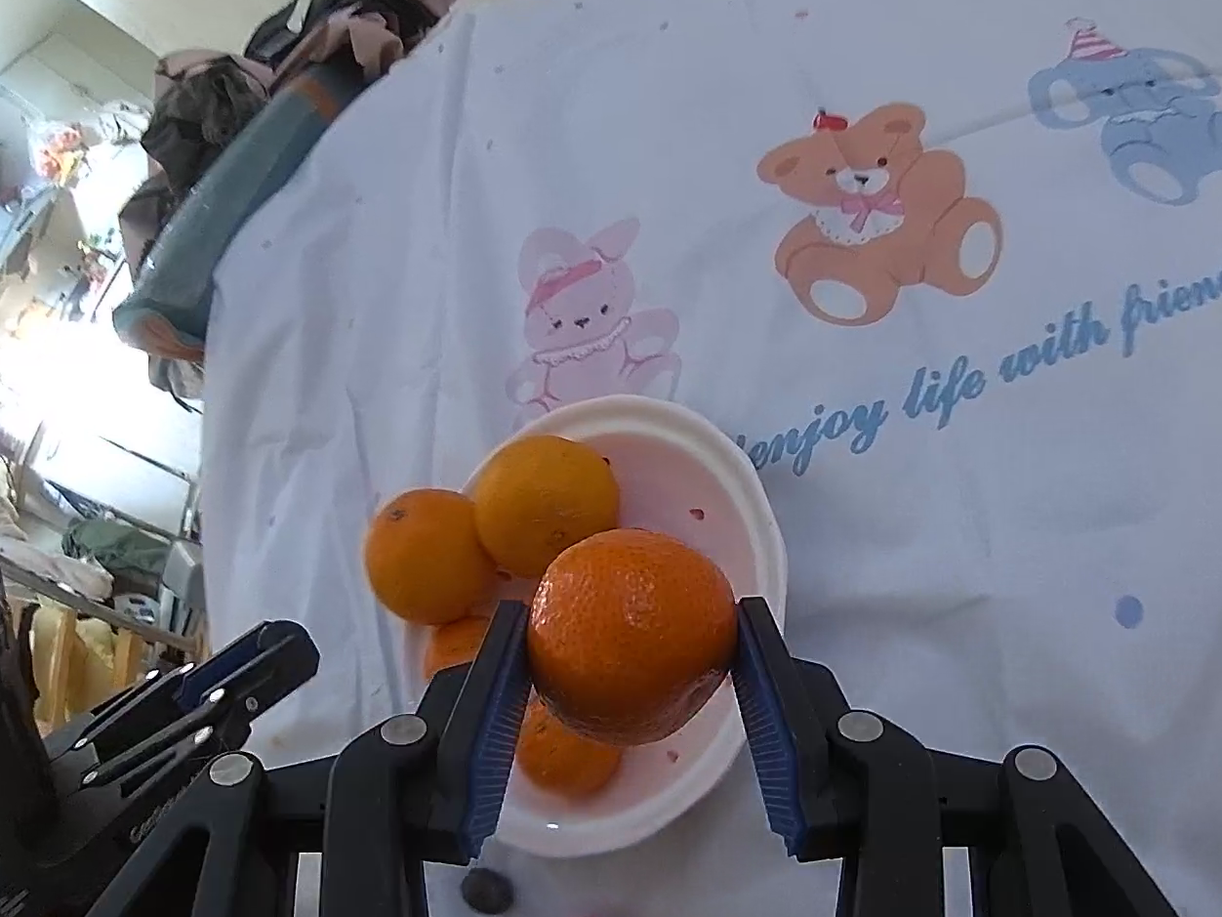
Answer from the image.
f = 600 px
Operator: Looking through the camera, how would the mandarin at (631, 635) have to move, left/right, up/down and forward/back, to end up at the dark small fruit at (490, 896)? Use inches. No need to be exact.
Robot: left: 2 inches, down: 6 inches, forward: 4 inches
Operator: Does the mandarin exceed the width that fits between gripper fingers opened to 1 inch? Reply YES or NO.
Robot: YES
